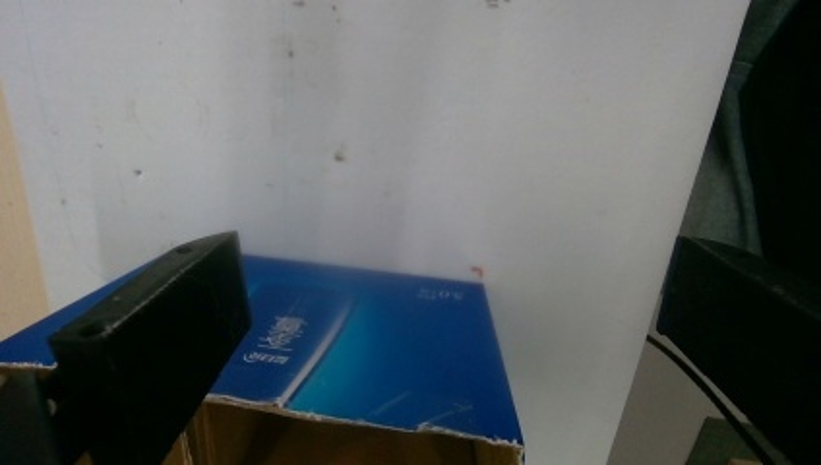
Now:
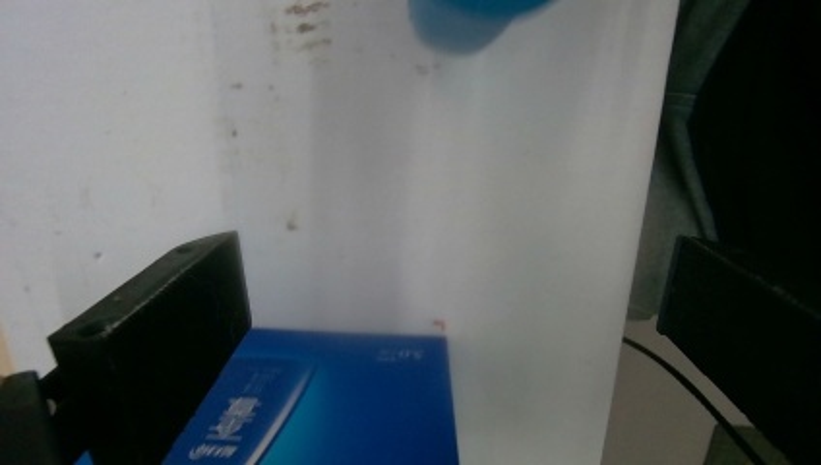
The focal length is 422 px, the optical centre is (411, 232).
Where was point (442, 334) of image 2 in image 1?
[479, 281]
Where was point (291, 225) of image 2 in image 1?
[339, 156]
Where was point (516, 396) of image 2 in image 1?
[544, 350]
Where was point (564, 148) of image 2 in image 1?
[626, 98]
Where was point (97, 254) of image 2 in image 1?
[138, 171]
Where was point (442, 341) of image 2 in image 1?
[480, 287]
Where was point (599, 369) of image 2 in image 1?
[630, 329]
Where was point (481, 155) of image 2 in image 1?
[541, 99]
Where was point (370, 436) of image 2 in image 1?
[421, 360]
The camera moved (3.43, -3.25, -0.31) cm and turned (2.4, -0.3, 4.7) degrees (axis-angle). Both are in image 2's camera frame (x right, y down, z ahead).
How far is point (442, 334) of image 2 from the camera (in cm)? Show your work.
Same point in image 1: (479, 281)
Lens distortion: small
Corrected for the turn = (479, 281) rotated by (-2.4, 0.3, -4.7) degrees = (486, 293)
Disparity in x = 486 - 442 = 44 px
Pixels from centre = 486 - 411 = 75 px
Depth = (focal length * move right - pixels from centre * move ahead) / disparity = (422 * 3.43 - 75 * (-0.31)) / 44 = (1447.46 - (-23.25)) / 44 = 1470.71 / 44 = 33.4 cm
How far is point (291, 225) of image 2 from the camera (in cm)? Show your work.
Same point in image 1: (339, 156)
Lens distortion: small
Corrected for the turn = (339, 156) rotated by (-2.4, 0.3, -4.7) degrees = (336, 180)
Disparity in x = 336 - 291 = 45 px
Pixels from centre = 336 - 411 = -75 px
Depth = (focal length * move right - pixels from centre * move ahead) / disparity = (422 * 3.43 - (-75) * (-0.31)) / 45 = (1447.46 - 23.25) / 45 = 1424.21 / 45 = 31.6 cm
